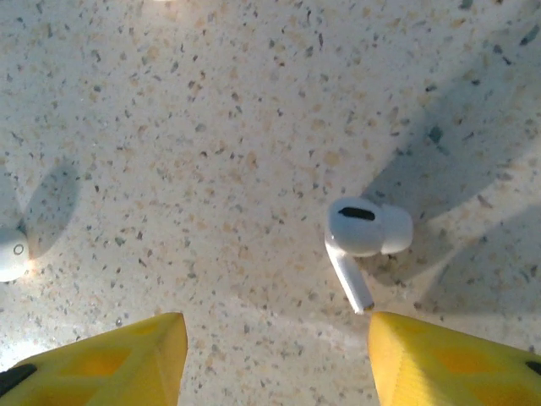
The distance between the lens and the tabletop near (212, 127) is 4 inches.
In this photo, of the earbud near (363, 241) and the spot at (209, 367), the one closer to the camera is the earbud near (363, 241).
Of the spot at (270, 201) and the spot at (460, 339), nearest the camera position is the spot at (460, 339).
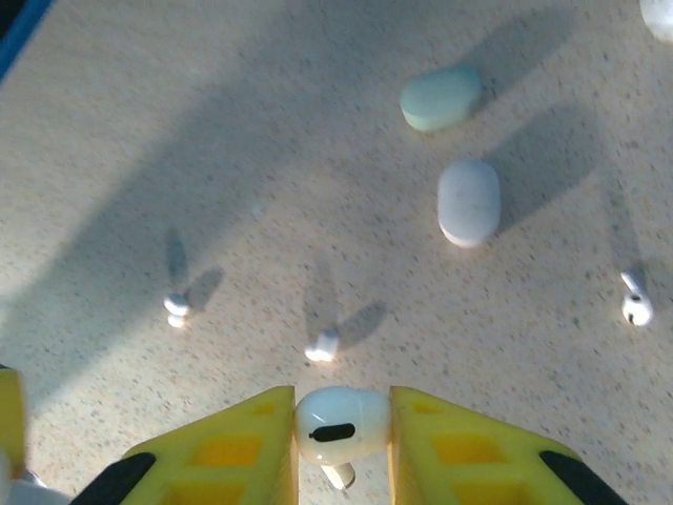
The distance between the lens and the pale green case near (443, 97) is 12 inches.
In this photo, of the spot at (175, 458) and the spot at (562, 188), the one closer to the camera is the spot at (175, 458).
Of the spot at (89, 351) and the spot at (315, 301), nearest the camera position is the spot at (315, 301).
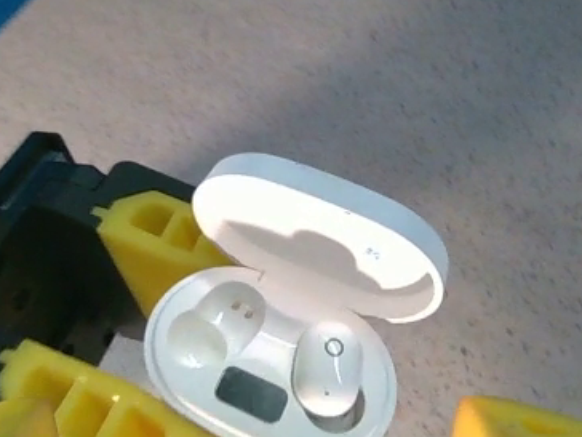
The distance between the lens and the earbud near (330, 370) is 6 inches.
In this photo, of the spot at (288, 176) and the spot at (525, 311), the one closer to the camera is the spot at (288, 176).
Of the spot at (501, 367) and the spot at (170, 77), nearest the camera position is the spot at (501, 367).
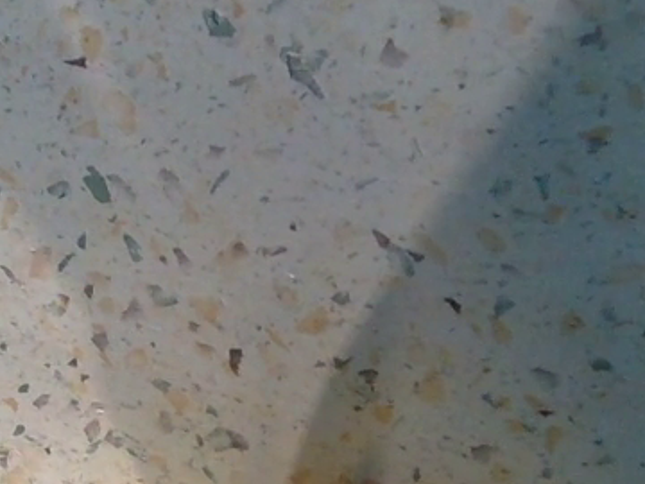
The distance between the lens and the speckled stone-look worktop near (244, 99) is 3 inches.
